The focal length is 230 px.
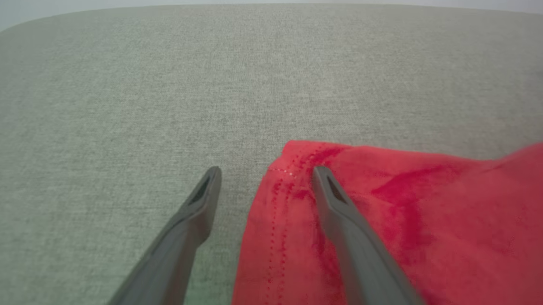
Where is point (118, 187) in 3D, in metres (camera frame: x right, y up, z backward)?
(-0.074, -0.017, -0.106)

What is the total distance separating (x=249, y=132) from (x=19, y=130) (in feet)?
0.462

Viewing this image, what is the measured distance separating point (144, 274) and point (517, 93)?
0.792ft

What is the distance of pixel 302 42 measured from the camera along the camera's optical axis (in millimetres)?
191

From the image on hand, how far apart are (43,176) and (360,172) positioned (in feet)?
0.527

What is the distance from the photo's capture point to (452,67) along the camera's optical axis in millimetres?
175

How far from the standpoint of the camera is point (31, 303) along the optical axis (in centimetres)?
7.7

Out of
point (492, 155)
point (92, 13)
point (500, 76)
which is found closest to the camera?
point (492, 155)

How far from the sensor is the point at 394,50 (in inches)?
7.31

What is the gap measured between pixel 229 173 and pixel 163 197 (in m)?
0.033

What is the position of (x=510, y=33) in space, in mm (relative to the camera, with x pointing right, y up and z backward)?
(233, 117, -221)

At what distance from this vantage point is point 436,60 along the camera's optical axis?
0.586 ft

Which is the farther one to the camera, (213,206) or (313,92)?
(313,92)

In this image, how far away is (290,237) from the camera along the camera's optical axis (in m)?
0.094

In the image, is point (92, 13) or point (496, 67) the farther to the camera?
point (92, 13)

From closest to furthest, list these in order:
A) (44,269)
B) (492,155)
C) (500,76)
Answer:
(44,269)
(492,155)
(500,76)

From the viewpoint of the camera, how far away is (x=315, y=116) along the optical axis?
13.8cm

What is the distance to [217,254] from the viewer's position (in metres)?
0.092

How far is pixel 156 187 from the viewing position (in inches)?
4.22

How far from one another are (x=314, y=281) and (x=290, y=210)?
30 millimetres

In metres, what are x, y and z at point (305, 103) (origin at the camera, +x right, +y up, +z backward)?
(0.021, 0.030, -0.145)

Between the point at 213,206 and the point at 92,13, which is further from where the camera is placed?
the point at 92,13

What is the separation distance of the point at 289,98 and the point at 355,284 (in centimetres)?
11.2
